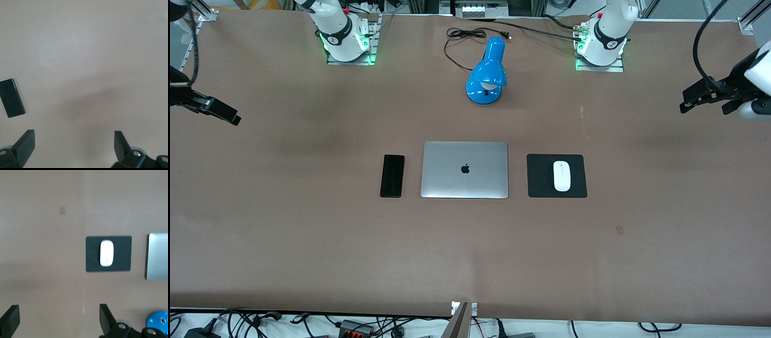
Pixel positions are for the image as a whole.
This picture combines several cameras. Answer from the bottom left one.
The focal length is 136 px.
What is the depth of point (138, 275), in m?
0.629
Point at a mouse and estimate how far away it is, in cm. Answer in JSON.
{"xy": [106, 253], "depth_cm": 60.4}
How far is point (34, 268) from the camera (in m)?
0.611
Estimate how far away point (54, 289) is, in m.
0.629
